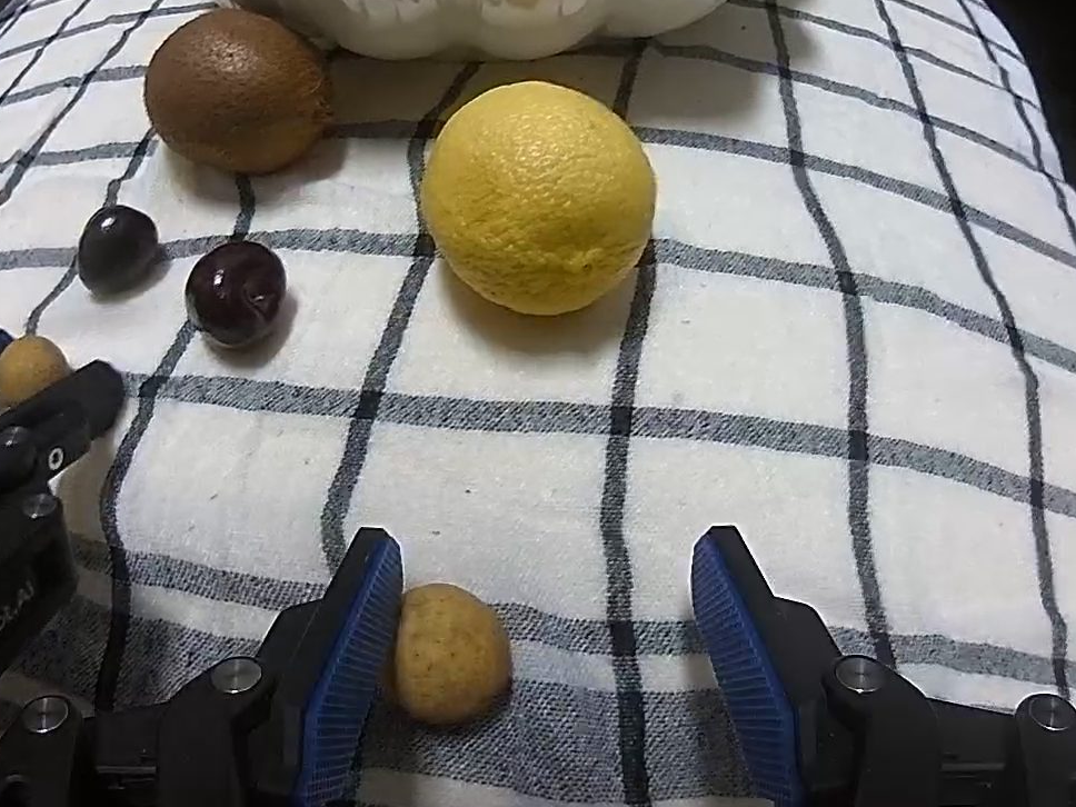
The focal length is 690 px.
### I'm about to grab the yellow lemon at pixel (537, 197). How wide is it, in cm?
5.4 centimetres, roughly.

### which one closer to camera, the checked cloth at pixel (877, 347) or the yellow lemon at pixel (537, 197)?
The yellow lemon sits closer.

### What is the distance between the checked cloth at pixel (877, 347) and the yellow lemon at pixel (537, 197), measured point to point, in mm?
Looks like 106 millimetres.

